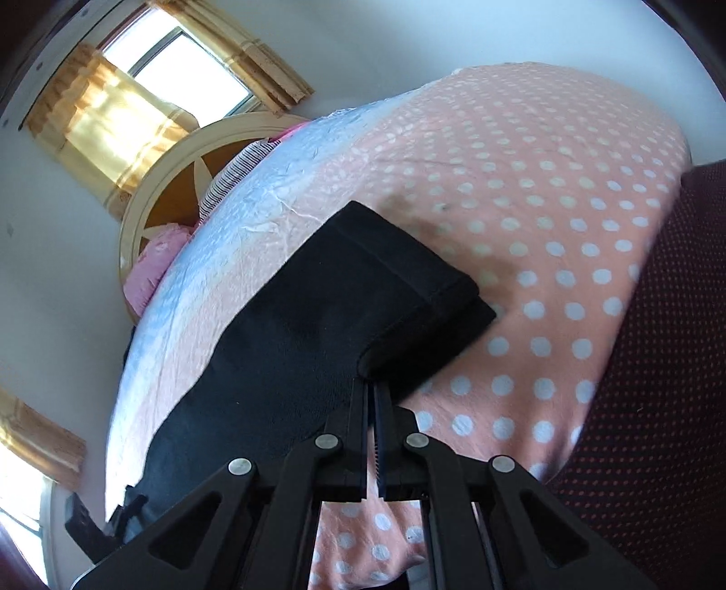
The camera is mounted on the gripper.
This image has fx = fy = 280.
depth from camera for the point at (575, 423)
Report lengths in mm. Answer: 82mm
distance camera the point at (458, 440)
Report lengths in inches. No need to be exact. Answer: 4in
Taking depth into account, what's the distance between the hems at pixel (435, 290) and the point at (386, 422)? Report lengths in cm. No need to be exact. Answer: 7cm
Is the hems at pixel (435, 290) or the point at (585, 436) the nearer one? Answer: the point at (585, 436)
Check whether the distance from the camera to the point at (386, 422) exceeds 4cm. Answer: yep
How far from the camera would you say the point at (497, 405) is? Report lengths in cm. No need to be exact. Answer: 11cm
